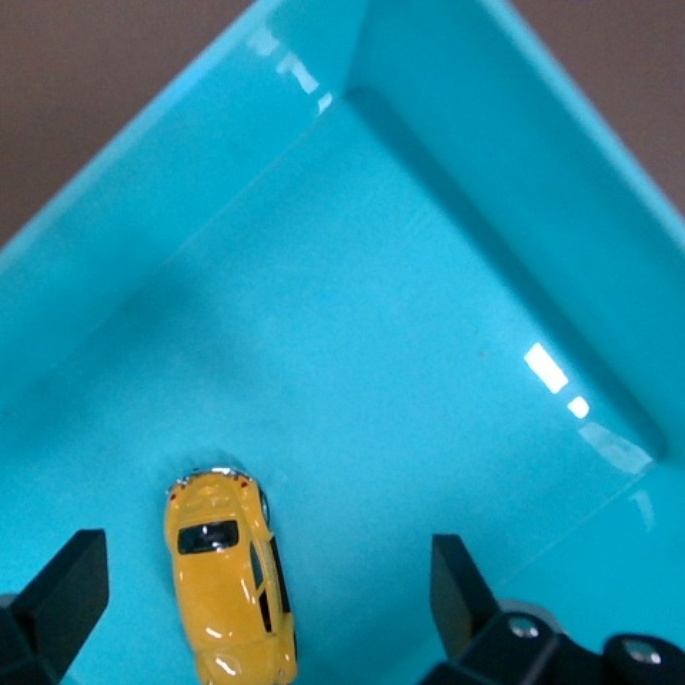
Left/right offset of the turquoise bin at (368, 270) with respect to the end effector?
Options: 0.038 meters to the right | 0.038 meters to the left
0.038 meters to the right
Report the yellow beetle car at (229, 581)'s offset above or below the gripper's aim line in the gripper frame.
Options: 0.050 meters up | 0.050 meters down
0.050 meters down
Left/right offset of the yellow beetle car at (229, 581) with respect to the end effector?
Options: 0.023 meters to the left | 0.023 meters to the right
0.023 meters to the left
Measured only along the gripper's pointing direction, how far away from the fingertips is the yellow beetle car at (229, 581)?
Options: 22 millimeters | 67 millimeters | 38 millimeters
67 millimeters
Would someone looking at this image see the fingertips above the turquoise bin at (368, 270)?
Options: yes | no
no
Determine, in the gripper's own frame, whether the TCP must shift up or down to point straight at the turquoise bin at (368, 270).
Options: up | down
up
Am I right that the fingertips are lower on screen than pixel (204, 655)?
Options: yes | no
no
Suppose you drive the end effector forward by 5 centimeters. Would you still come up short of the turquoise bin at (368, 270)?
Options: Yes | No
Yes
